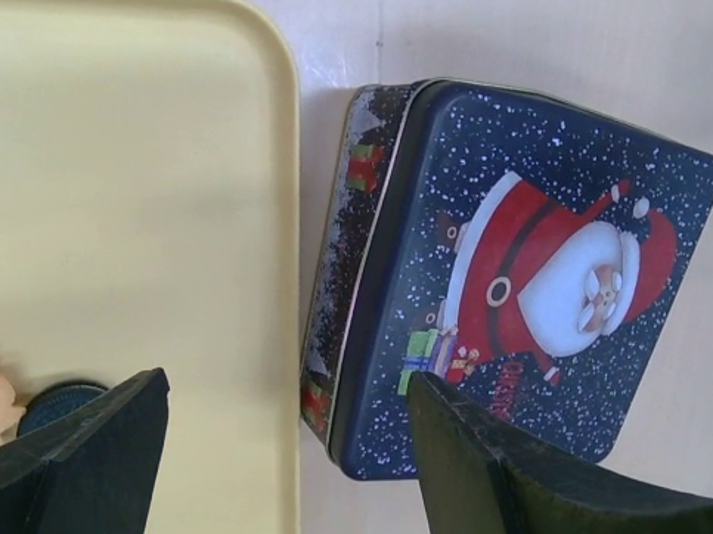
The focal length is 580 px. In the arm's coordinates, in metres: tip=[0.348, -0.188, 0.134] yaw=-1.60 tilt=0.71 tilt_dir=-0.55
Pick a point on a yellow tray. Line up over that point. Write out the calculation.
Yellow tray: pixel (84, 146)
Going straight down, the gripper lands at: (189, 283)
Error right in the image ≈ -0.038 m
Error up in the image ≈ 0.058 m
Image right, in the arm's axes = (cos(yaw), sin(yaw)) = (cos(-1.60), sin(-1.60)) = (-0.029, -1.000)
Image up, in the arm's axes = (-sin(yaw), cos(yaw)) = (1.000, -0.029)
Move = error right × image right + error up × image up = -0.038 × (-0.029, -1.000) + 0.058 × (1.000, -0.029) = (0.059, 0.036) m
Goal = tip + move = (0.348, -0.188) + (0.059, 0.036) = (0.407, -0.152) m
Length of the move = √(0.059² + 0.036²) = 0.069 m
Lined up before the move (within 0.02 m)? 0.069 ≥ 0.02, so no
